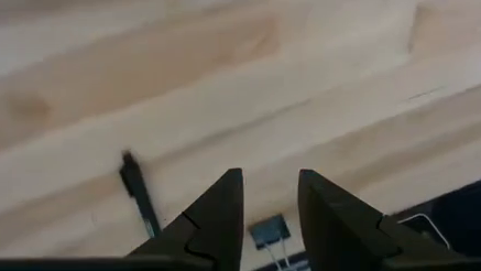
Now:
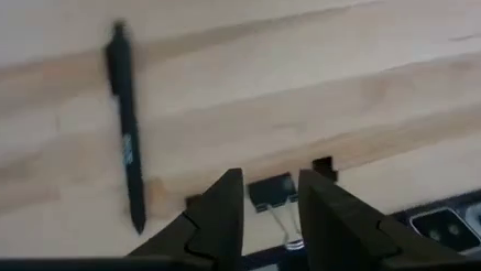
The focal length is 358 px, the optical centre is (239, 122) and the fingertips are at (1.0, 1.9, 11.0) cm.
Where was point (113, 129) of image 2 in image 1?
[136, 216]
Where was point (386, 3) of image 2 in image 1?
[345, 88]
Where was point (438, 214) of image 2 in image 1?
[413, 220]
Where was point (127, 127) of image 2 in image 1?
[145, 215]
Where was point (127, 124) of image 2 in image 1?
[145, 213]
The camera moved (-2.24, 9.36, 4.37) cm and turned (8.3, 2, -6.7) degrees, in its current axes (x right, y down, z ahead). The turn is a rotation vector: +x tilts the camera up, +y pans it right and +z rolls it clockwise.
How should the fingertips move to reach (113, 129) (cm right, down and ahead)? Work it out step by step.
Match in image 1: (136, 216)
Lens distortion: small
Corrected for the turn = (136, 216) rotated by (-8.3, -2, 6.7) degrees = (103, 261)
Parallax in y = 261 − 129 = 132 px
Pixels from centre = 261 − 122 = 139 px
Depth = (focal length × move down − pixels from centre × move ahead) / parallax = (358 × 9.36 − 139 × 4.37) / 132 = (3350.88 − 607.43) / 132 = 2743.45 / 132 = 20.8 cm
Right of the camera = (x − centre x) × depth / focal length = (113 − 239) × 20.8 / 358 = -7.3 cm
Down from the camera = (y − centre y) × depth / focal length = (129 − 122) × 20.8 / 358 = 0.4 cm
From the fingertips = (right, down, depth) − fingertips = (-7.3, 0.4, 20.8) − (1.0, 1.9, 11.0) = (-8.3, -1.5, 9.8) cm
Between the fingers? no
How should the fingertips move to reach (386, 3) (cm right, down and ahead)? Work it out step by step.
Match in image 1: (345, 88)
Lens distortion: small
Corrected for the turn = (345, 88) rotated by (-8.3, -2, 6.7) degrees = (332, 152)
Parallax in y = 152 − 3 = 149 px
Pixels from centre = 152 − 122 = 30 px
Depth = (focal length × move down − pixels from centre × move ahead) / parallax = (358 × 9.36 − 30 × 4.37) / 149 = (3350.88 − 131.1) / 149 = 3219.78 / 149 = 21.6 cm
Right of the camera = (x − centre x) × depth / focal length = (386 − 239) × 21.6 / 358 = 8.9 cm
Down from the camera = (y − centre y) × depth / focal length = (3 − 122) × 21.6 / 358 = -7.2 cm
From the fingertips = (right, down, depth) − fingertips = (8.9, -7.2, 21.6) − (1.0, 1.9, 11.0) = (7.9, -9.1, 10.6) cm
Between the fingers? no
